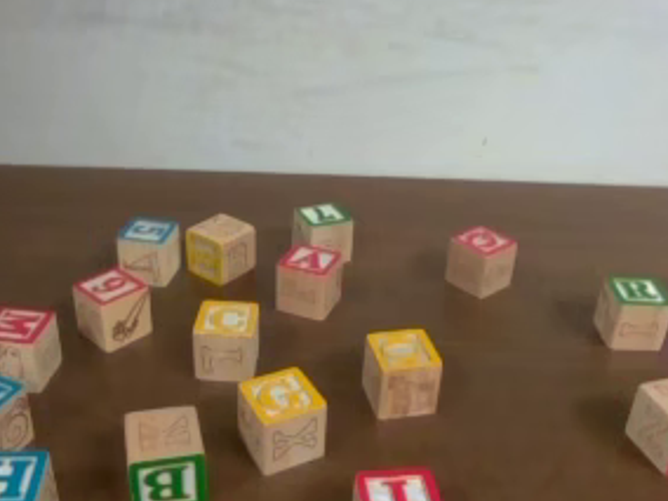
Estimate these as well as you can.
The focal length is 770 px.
### Estimate depth: pixel x=245, y=436.
[a] 34.1 cm
[b] 7.8 cm
[c] 12.7 cm
[d] 20.8 cm
[a]

### Estimate depth: pixel x=269, y=358.
[a] 40.8 cm
[b] 26.4 cm
[a]

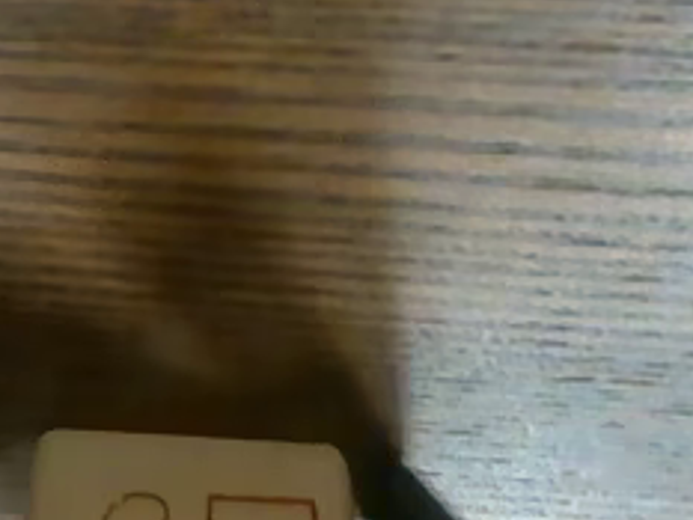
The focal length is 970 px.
### Estimate depth: pixel x=233, y=423.
[a] 5.6 cm
[b] 15.8 cm
[c] 3.3 cm
[d] 9.4 cm
[d]

### Estimate depth: pixel x=28, y=364.
[a] 8.6 cm
[b] 4.2 cm
[c] 6.0 cm
[a]

